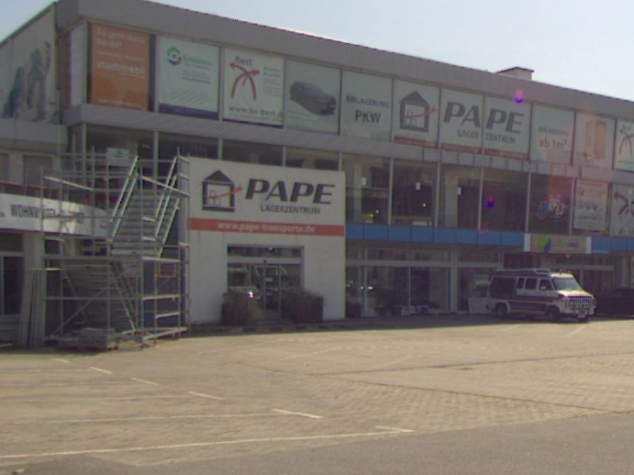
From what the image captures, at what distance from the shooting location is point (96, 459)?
917 cm

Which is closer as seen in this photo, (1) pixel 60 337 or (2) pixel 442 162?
(1) pixel 60 337

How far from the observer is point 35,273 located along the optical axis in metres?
24.6

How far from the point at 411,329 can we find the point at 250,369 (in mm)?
14497

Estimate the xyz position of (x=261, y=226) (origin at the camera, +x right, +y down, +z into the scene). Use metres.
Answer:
(-1.95, -0.38, 33.91)

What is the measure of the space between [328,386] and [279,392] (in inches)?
38.4

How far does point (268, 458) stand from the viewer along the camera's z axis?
808 centimetres

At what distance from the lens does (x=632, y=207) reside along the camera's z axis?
154 feet

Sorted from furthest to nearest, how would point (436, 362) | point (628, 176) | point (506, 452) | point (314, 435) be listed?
1. point (628, 176)
2. point (436, 362)
3. point (314, 435)
4. point (506, 452)

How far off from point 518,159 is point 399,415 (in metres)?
31.8

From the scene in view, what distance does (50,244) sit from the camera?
2869 cm

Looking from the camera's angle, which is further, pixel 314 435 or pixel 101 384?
pixel 101 384

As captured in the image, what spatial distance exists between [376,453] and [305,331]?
24500 millimetres

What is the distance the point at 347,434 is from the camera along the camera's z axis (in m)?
10.3

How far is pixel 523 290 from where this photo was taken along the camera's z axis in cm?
3918

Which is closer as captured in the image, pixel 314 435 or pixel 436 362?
pixel 314 435

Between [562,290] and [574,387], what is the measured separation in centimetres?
2357

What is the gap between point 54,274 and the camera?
1006 inches

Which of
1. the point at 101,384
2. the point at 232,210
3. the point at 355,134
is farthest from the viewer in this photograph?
the point at 355,134

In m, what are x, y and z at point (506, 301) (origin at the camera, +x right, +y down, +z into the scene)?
(8.51, 2.72, 40.06)

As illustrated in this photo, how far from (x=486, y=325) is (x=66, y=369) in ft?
64.0

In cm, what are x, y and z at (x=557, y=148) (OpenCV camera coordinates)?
(1168, -424, 4358)

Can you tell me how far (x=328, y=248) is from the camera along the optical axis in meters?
35.2
